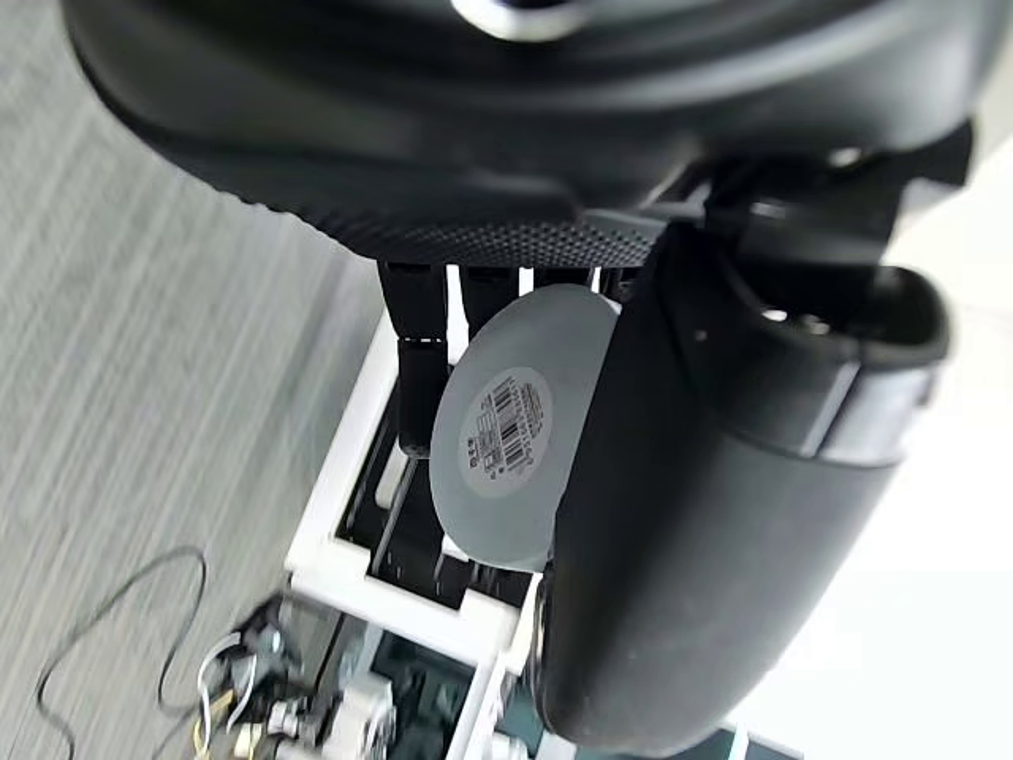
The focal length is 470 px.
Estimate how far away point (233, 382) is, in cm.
103.3
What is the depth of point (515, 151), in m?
0.04
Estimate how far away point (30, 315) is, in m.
0.65
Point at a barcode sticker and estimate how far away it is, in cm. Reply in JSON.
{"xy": [508, 420], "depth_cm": 10.9}
